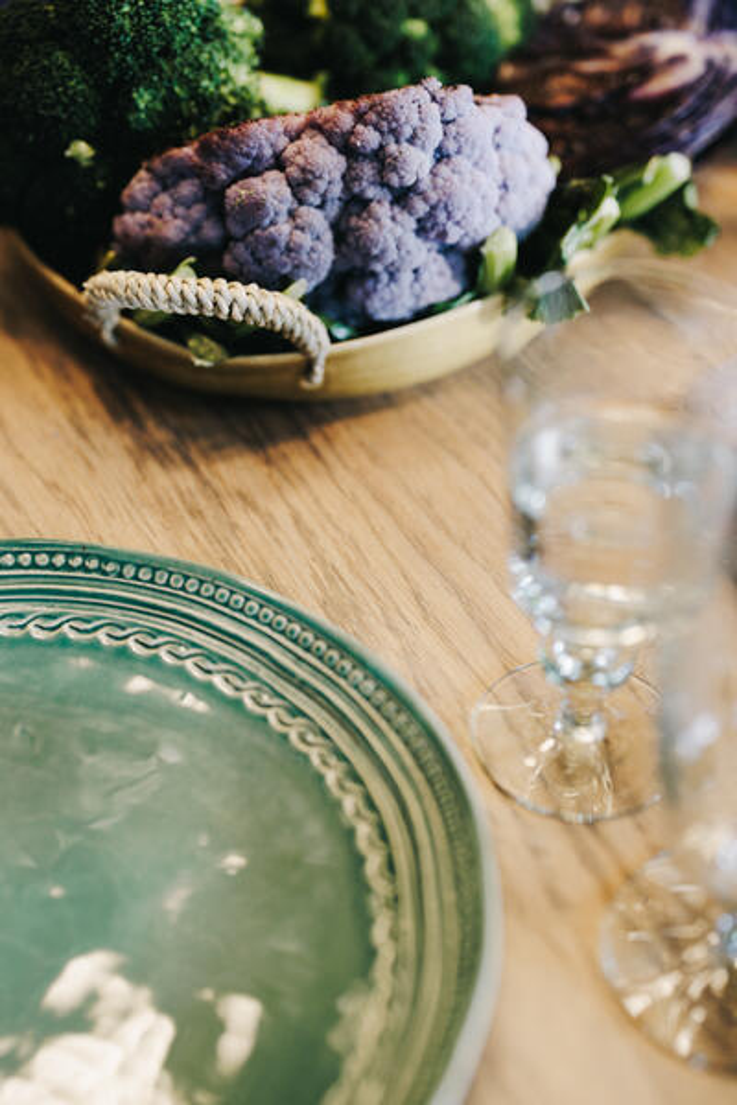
Measured from the camera, the purple vegetable at [347, 197] is 630 millimeters away.
The braided handle at [210, 306] is at a depth of 587 millimeters.
The additional distance from the camera to pixel [257, 159], beyond the wine glass base at [562, 759], is 91 millimeters.
